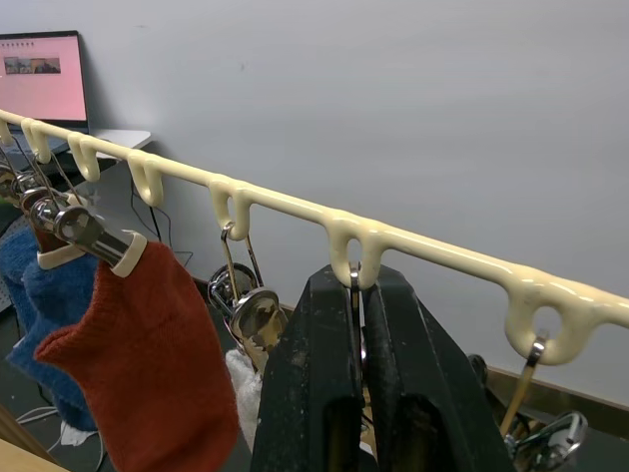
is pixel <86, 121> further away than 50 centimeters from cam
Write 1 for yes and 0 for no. 1
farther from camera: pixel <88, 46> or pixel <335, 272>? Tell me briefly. Pixel <88, 46> is farther.
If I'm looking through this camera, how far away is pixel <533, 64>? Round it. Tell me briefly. It's roughly 63 centimeters from the lens.
